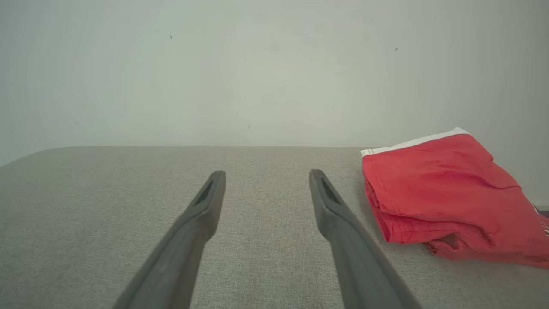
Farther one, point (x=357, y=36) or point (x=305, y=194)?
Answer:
point (x=357, y=36)
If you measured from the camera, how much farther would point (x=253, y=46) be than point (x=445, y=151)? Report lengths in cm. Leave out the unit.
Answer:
27.3
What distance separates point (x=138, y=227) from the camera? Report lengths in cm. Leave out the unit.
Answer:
26.5
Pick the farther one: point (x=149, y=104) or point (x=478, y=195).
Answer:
point (x=149, y=104)
